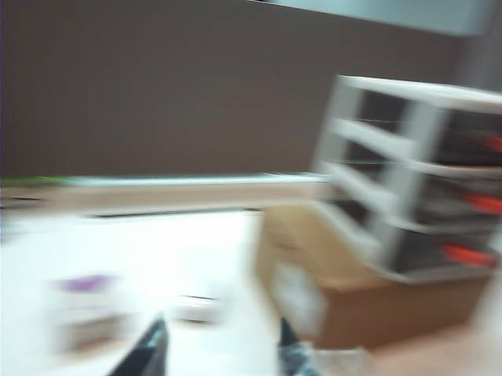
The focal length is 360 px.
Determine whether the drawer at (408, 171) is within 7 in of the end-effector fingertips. No
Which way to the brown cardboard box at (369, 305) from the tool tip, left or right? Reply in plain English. From what I can see, right.
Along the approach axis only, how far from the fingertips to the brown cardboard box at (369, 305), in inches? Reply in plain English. 6.5 in forward.
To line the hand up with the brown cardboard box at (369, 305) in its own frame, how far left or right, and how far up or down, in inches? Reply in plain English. Shift 4.2 in right and 6.5 in down.
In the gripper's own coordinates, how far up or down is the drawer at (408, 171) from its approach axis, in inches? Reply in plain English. Move the gripper 2.0 in down.
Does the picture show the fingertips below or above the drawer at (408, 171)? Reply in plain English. In the picture, the fingertips are below the drawer at (408, 171).
